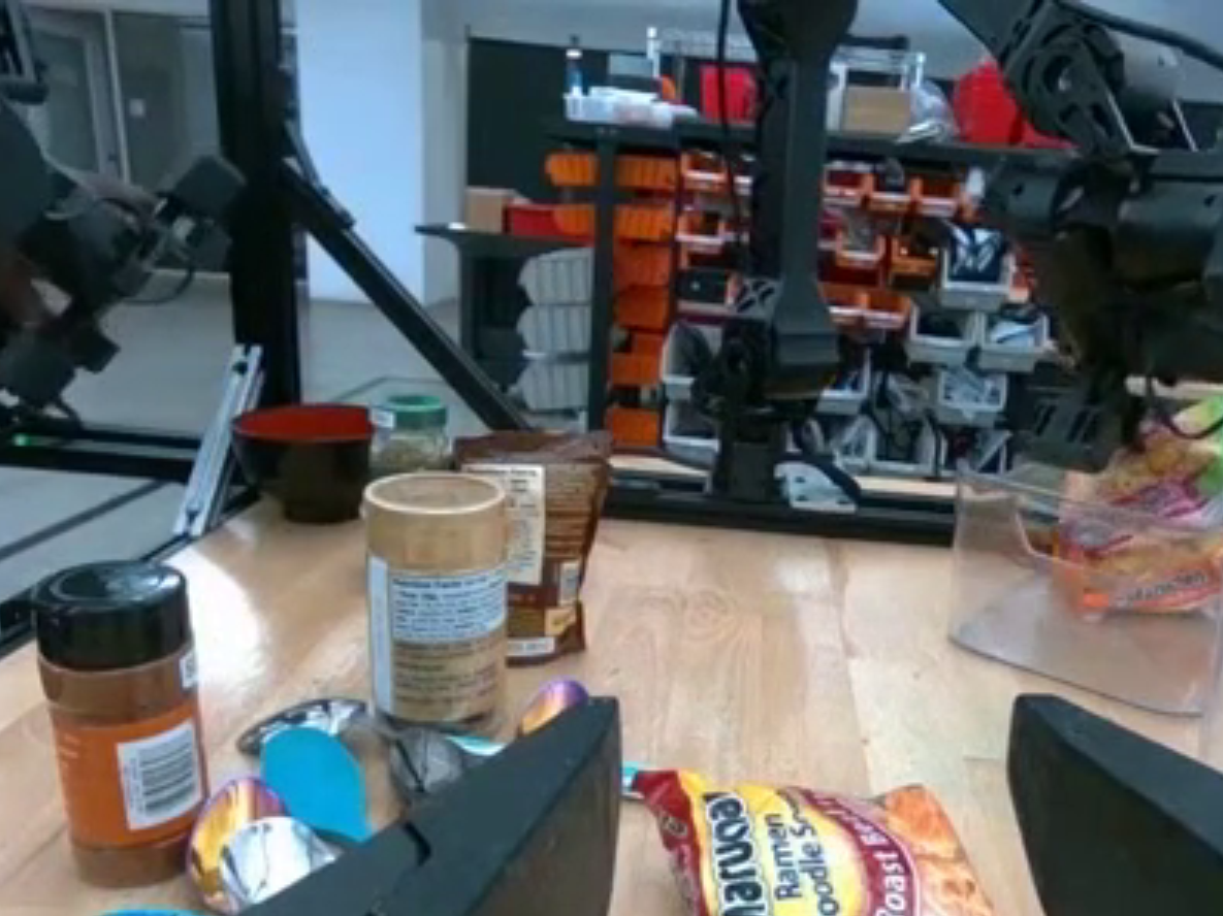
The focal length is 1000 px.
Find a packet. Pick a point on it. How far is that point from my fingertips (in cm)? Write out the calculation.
Where the fingertips would meet: pixel (813, 737), depth ≈ 10.9 cm
Packet: pixel (549, 465), depth ≈ 49.6 cm
Forward = object depth − fingertip depth = 49.6 − 10.9 = 38.7 cm
Right of the fingertips ≈ -9.3 cm
Down from the fingertips ≈ -6.9 cm
Distance = √(forward² + right² + down²) = √(38.7² + (-9.3)² + (-6.9)²) = 40.4 cm
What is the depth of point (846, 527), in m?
0.764
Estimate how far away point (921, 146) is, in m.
2.931
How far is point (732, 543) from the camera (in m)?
0.732
